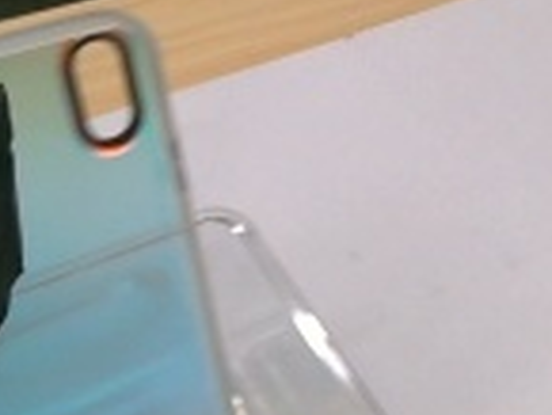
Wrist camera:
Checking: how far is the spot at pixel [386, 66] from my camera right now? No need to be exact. 40 centimeters from the camera.
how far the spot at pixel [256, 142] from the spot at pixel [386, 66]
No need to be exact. Best guess: 9 centimeters.
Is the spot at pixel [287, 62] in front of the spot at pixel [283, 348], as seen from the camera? No
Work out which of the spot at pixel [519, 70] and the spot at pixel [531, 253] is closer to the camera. Pretty sure it's the spot at pixel [531, 253].
